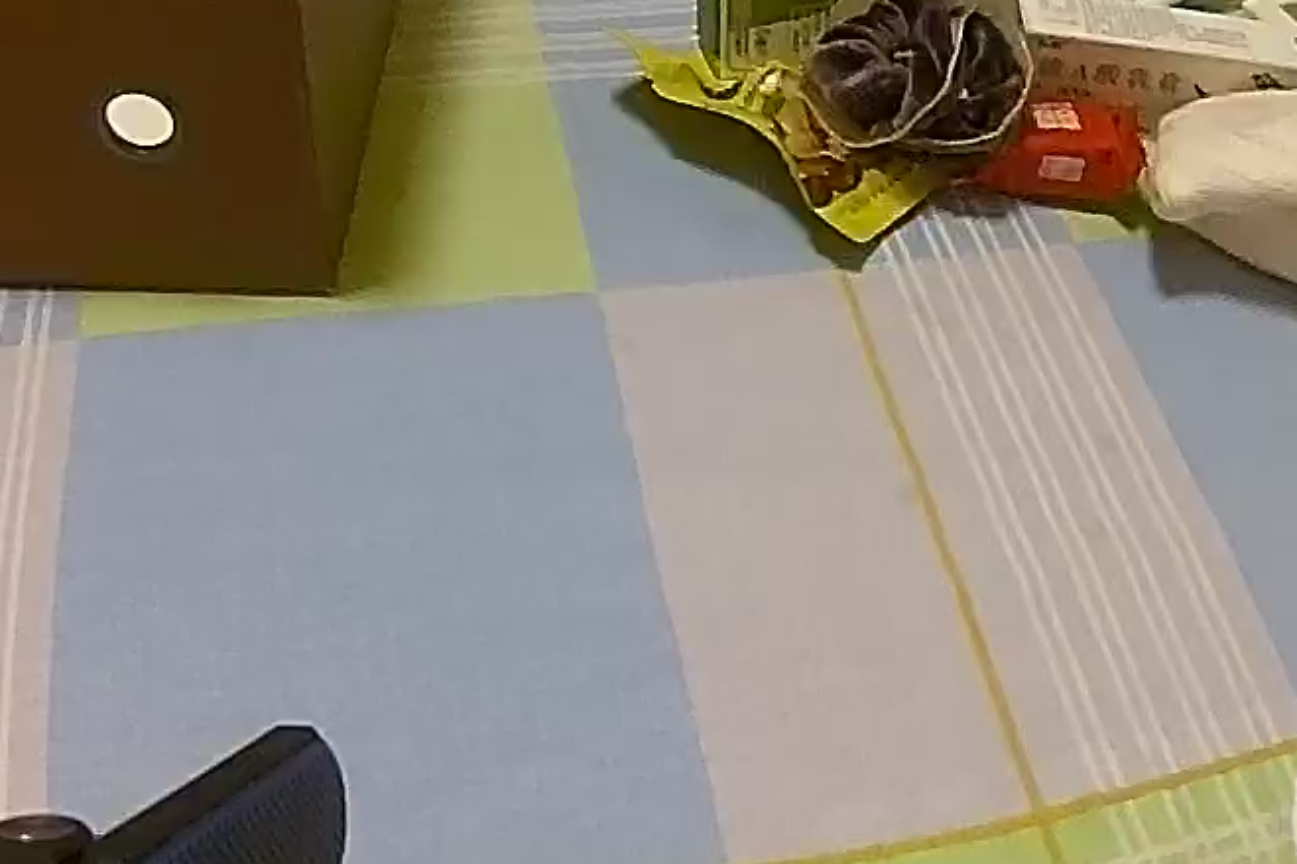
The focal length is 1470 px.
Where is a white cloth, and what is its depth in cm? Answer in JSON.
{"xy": [1294, 180], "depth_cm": 38.6}
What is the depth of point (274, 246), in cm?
35.8
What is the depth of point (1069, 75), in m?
0.446
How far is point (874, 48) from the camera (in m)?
0.412
